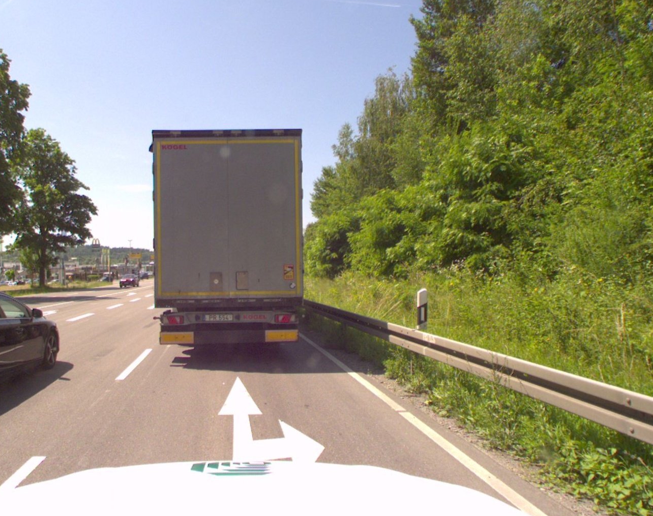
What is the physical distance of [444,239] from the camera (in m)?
17.0

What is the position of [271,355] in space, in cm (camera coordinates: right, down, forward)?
(-107, 174, 879)

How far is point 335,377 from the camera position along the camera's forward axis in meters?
7.38

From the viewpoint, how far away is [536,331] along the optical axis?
9.51 metres

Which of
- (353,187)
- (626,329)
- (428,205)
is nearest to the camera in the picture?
(626,329)

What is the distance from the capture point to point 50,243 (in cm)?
5344

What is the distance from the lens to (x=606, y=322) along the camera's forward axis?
8.59 m

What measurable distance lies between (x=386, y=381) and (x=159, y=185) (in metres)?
4.77

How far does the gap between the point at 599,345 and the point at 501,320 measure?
9.20 ft

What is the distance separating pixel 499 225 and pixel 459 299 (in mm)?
2483

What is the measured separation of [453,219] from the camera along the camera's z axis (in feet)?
50.9

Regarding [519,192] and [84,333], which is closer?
[84,333]

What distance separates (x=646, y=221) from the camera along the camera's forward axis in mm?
10835

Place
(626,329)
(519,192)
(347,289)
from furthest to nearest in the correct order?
(347,289) > (519,192) > (626,329)

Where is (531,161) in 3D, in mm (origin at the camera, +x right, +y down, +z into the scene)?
(5723, -2782, 16261)

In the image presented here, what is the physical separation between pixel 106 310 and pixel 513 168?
16.0m

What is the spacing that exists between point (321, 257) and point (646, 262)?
21768mm

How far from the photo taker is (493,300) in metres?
12.6

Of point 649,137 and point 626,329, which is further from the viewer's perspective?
point 649,137

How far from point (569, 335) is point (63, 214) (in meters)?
57.4

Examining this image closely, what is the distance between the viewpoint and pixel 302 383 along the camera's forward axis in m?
7.02

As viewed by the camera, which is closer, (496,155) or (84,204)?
(496,155)

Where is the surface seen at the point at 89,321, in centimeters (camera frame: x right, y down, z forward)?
(-795, 208, 1510)
